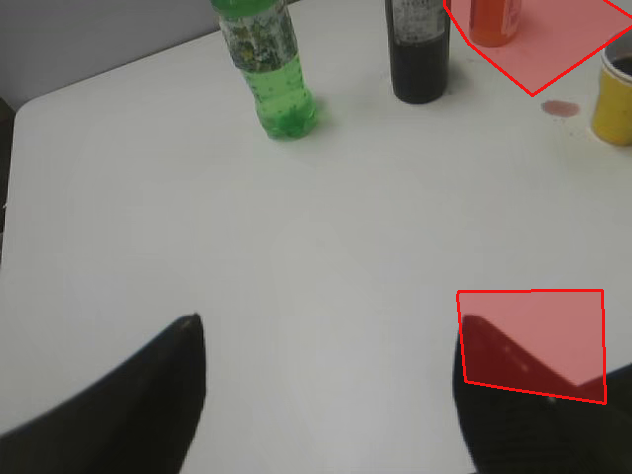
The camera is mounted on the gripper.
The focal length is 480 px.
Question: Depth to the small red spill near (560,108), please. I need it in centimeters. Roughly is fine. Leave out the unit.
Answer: 43

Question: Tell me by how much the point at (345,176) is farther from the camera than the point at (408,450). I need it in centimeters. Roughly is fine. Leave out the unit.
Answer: 13

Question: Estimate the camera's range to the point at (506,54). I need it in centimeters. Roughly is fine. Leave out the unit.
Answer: 48

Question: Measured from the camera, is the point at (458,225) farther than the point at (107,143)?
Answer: no

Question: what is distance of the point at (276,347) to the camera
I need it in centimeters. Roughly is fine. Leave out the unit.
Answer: 35

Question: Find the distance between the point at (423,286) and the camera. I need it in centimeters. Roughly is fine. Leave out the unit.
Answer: 36

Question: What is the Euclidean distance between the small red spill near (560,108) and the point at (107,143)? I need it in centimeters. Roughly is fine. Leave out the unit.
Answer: 44

